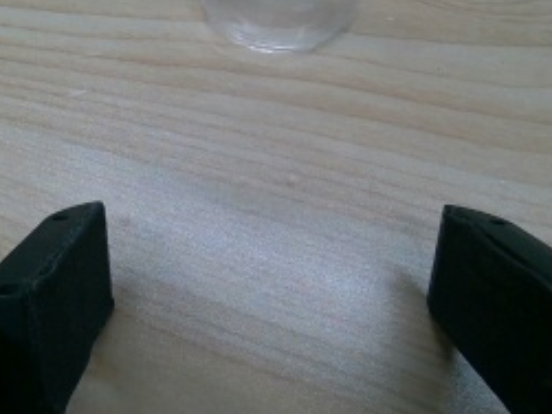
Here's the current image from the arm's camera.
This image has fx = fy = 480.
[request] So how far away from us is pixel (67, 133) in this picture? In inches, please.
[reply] 4.8 inches
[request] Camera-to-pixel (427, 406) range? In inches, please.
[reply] 3.8 inches
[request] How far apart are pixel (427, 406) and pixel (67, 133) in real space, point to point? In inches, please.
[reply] 4.2 inches
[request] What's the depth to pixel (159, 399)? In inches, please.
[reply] 3.7 inches
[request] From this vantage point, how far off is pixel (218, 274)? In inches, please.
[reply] 4.2 inches
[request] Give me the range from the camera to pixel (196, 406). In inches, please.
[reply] 3.7 inches
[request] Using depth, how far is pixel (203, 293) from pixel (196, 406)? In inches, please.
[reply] 0.9 inches
